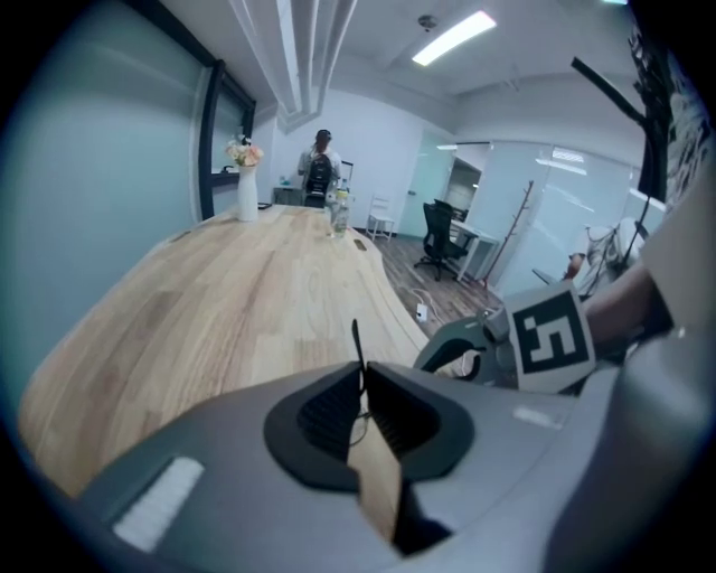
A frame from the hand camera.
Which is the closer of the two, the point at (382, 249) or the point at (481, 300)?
It looks like the point at (481, 300) is nearer.
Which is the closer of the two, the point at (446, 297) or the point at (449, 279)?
It looks like the point at (446, 297) is nearer.
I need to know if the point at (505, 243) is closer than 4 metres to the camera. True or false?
true
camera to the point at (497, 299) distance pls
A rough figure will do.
Its depth is about 2.6 metres.
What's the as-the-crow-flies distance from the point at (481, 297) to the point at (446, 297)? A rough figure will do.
Estimated: 0.8 metres.
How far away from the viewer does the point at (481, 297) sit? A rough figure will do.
2.5 metres from the camera.
